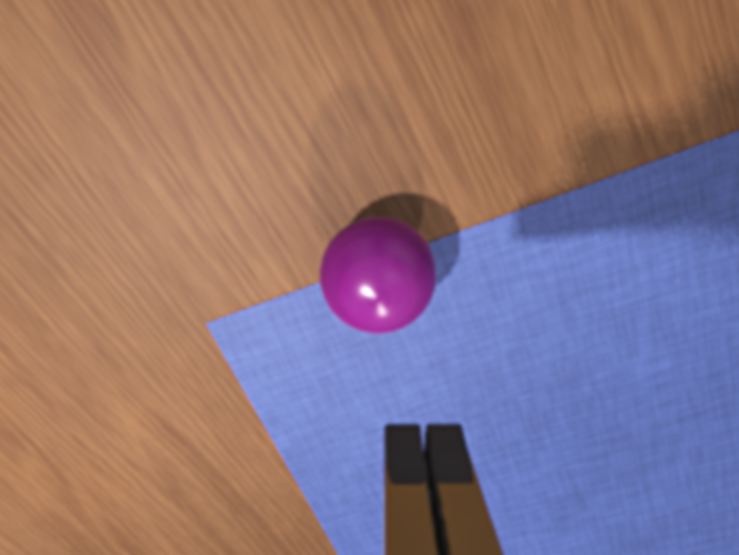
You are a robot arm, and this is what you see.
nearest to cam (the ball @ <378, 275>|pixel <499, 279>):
the ball @ <378, 275>
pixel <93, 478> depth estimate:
24.9 centimeters
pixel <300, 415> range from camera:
23.4 centimeters
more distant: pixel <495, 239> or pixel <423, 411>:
pixel <423, 411>
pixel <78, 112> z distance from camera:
18.7 centimeters
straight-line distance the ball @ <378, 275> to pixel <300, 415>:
10.2 centimeters
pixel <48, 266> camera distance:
20.8 centimeters
